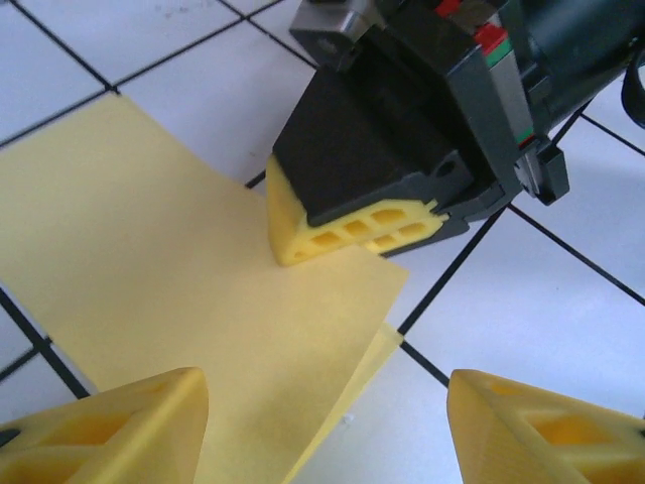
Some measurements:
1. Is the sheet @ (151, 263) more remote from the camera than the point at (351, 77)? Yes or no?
yes
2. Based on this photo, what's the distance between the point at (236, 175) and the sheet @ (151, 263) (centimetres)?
6.0cm
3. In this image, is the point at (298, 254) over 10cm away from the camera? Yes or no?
yes
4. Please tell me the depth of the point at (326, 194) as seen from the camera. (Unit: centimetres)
12.0cm
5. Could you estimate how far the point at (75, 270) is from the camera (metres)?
0.168m
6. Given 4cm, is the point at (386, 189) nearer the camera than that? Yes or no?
no
